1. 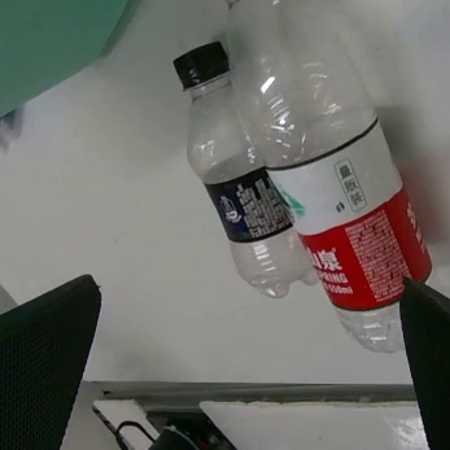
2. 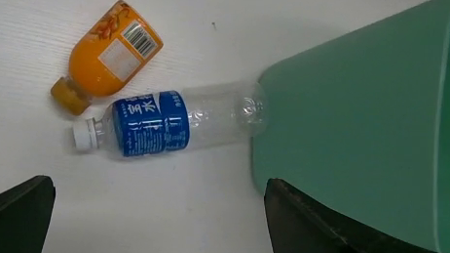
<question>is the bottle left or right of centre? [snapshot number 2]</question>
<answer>Left.</answer>
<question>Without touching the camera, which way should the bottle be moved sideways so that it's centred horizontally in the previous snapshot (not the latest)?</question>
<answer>Left.</answer>
